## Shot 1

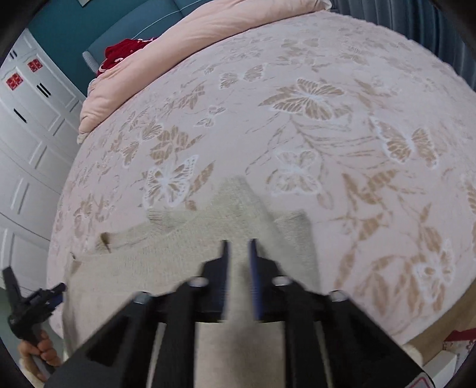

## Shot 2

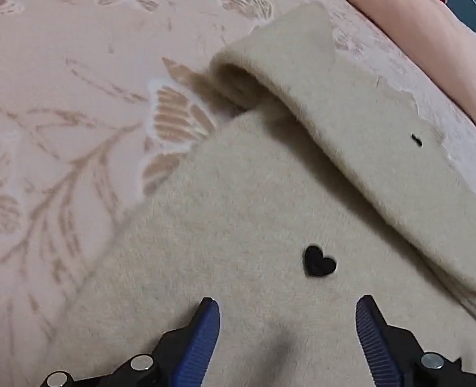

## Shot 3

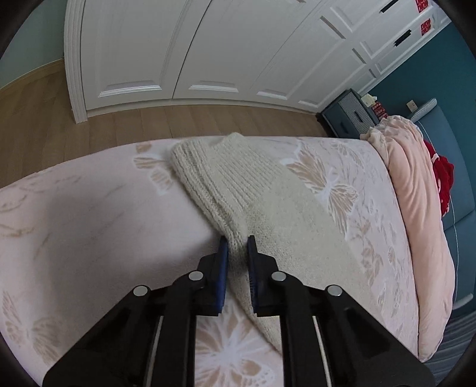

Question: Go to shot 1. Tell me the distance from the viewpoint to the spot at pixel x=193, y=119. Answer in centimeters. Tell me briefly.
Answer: It's roughly 33.8 cm from the lens.

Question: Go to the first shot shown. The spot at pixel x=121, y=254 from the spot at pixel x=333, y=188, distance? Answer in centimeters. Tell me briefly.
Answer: It comes to 30.0 cm.

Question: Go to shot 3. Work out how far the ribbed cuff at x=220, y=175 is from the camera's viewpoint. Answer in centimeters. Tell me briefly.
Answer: I'd say 14.4 cm.

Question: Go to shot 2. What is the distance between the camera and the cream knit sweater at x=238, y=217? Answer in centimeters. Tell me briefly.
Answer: Somewhere near 14.8 cm.

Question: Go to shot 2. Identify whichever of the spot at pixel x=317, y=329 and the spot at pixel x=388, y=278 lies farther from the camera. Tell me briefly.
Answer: The spot at pixel x=388, y=278, it's more distant.

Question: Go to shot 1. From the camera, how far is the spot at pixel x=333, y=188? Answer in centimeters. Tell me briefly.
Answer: Looks like 18.6 cm.

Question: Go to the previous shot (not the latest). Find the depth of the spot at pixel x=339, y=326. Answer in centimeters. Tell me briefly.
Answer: 14.2 cm or so.

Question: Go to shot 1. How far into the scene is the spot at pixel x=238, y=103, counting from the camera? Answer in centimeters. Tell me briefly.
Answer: 31.1 cm.

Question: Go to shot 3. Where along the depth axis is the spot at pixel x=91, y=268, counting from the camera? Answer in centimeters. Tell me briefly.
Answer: Looks like 8.1 cm.

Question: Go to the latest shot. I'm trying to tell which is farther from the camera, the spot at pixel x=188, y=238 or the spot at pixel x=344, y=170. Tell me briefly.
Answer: The spot at pixel x=344, y=170 is deeper.

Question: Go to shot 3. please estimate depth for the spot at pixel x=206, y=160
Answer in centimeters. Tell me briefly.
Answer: Roughly 14.4 cm.

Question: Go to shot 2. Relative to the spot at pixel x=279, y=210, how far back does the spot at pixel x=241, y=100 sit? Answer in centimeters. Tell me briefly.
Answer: Roughly 4.0 cm farther from the camera.

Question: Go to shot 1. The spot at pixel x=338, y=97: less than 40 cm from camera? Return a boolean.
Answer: true

